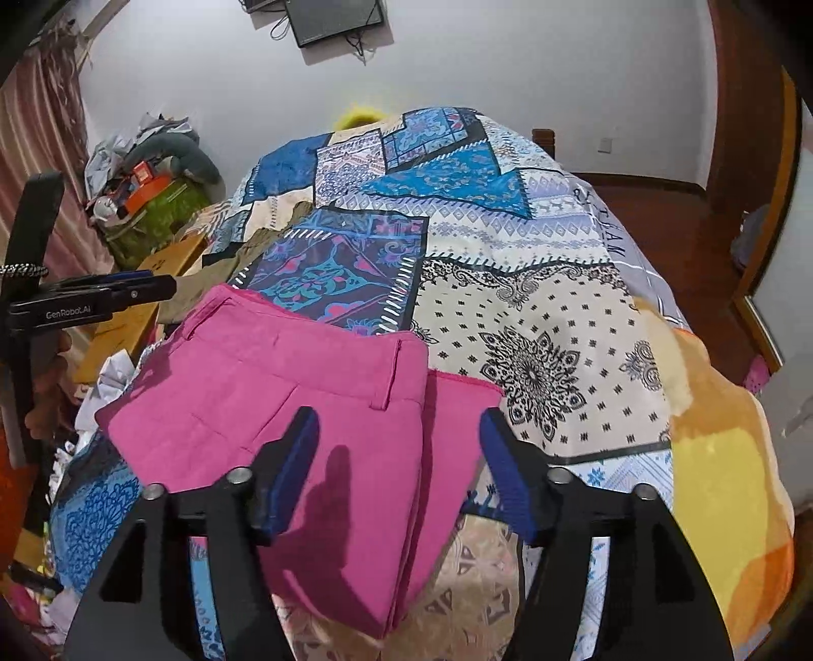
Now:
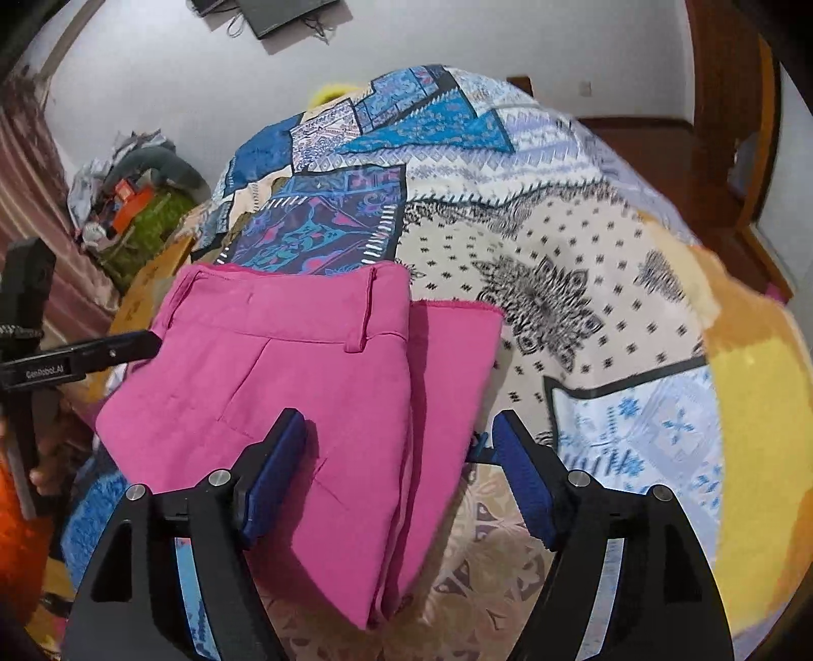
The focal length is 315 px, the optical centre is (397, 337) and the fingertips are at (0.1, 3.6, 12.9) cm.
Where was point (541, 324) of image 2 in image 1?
[532, 396]
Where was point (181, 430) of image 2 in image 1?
[206, 453]
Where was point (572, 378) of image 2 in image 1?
[551, 446]
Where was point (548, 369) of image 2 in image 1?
[532, 438]
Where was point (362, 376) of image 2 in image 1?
[382, 433]
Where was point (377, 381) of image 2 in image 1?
[395, 439]
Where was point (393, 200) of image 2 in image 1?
[413, 252]
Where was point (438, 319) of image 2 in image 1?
[448, 390]
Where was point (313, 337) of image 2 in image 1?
[339, 390]
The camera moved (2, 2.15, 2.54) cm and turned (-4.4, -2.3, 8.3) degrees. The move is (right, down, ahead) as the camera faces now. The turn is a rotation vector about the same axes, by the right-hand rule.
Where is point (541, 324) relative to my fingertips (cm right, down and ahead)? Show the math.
Same point in image 1: (532, 396)
Lens distortion: too large to triangulate
Estimated depth ≈ 19.4 cm
Right of the camera ≈ 9.6 cm
Down from the camera ≈ -0.9 cm
From the fingertips = (right, down, depth) - fingertips = (9.6, -0.9, 19.4) - (0.1, 3.6, 12.9) = (9.5, -4.5, 6.5) cm
Would the fingertips close on that exact spot? no
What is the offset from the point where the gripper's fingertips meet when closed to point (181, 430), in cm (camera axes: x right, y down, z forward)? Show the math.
Same point in image 1: (206, 453)
Lens distortion: too large to triangulate
Estimated depth ≈ 12.3 cm
Right of the camera ≈ -10.7 cm
Down from the camera ≈ 4.6 cm
From the fingertips = (right, down, depth) - fingertips = (-10.7, 4.6, 12.3) - (0.1, 3.6, 12.9) = (-10.8, 1.0, -0.6) cm
Would the fingertips close on that exact spot? no
